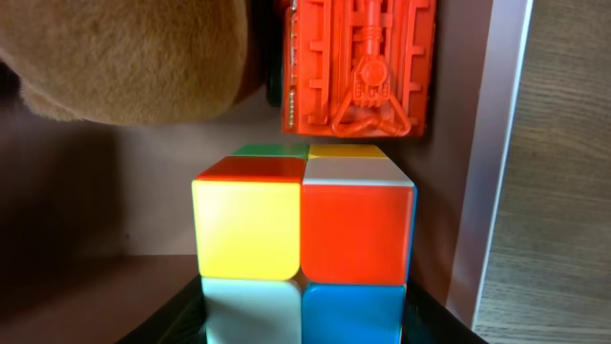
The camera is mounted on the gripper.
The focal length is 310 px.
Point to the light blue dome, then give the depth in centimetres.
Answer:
The camera can't see the light blue dome from here.
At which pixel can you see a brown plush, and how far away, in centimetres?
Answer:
(x=125, y=57), 8.5 cm
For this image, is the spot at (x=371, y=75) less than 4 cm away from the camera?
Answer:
No.
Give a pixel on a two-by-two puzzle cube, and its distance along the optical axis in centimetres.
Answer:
(x=304, y=238), 7.0 cm
